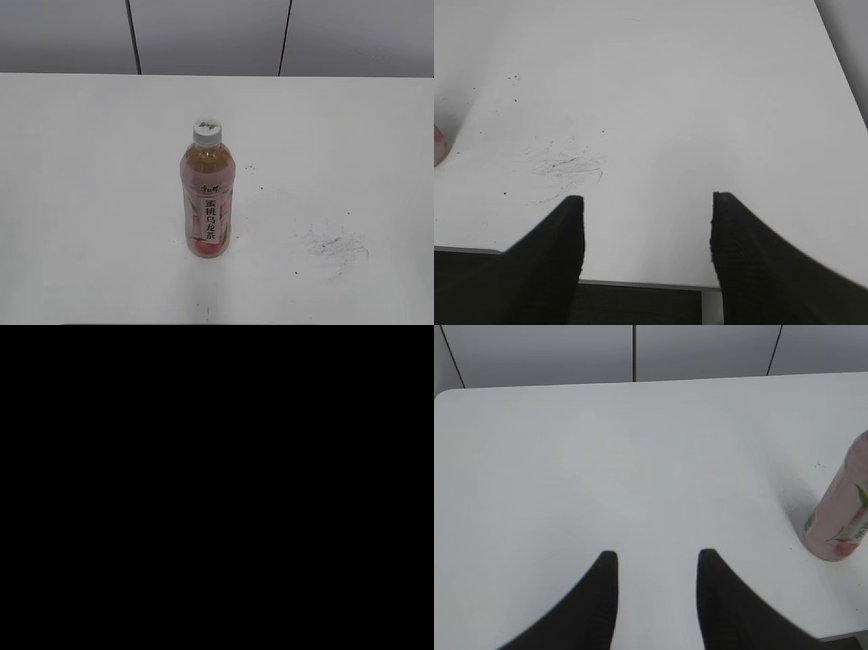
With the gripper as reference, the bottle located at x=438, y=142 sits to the left.
